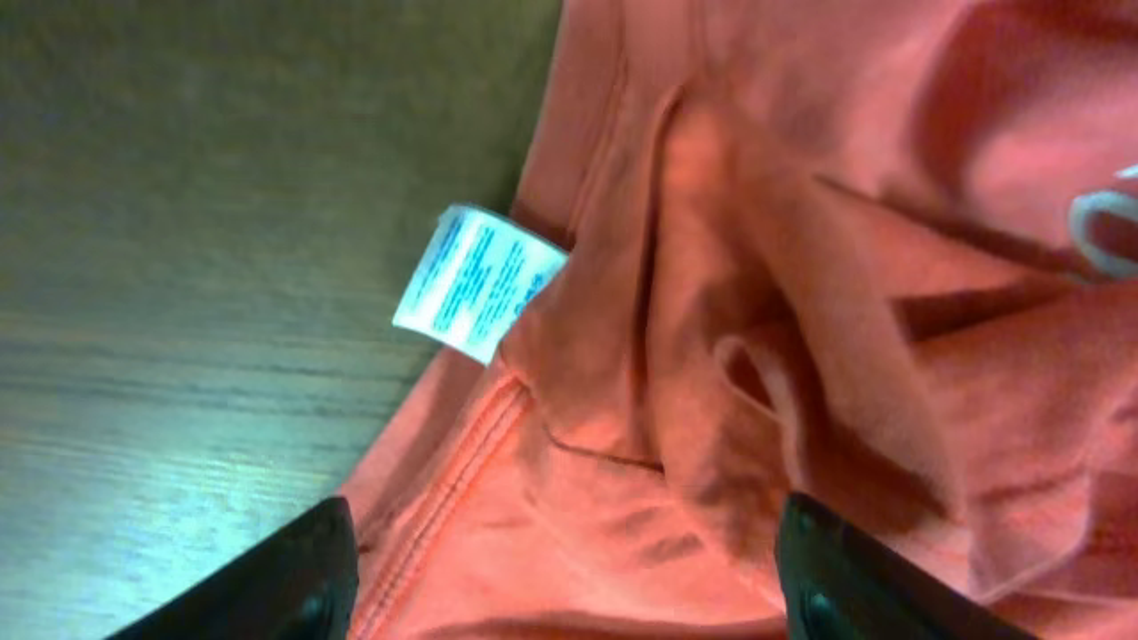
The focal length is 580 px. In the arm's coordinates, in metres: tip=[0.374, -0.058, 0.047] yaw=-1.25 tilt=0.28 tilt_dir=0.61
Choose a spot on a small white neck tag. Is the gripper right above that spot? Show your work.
Small white neck tag: at (488, 265)
Spot straight below the gripper: (582, 426)
Error right in the image ≈ -0.022 m
Error up in the image ≈ 0.038 m
Image right, in the arm's axes = (cos(yaw), sin(yaw)) = (cos(-1.25), sin(-1.25)) = (0.315, -0.949)
Image up, in the arm's axes = (-sin(yaw), cos(yaw)) = (0.949, 0.315)
Move = error right * image right + error up * image up = -0.022 * (0.315, -0.949) + 0.038 * (0.949, 0.315) = (0.029, 0.033) m
Target = tip + move = (0.374, -0.058) + (0.029, 0.033) = (0.403, -0.025) m
Distance to move = sqrt(0.029^2 + 0.033^2) = 0.044 m
Lined up (within 0.02 m)? 0.044 >= 0.02, so no
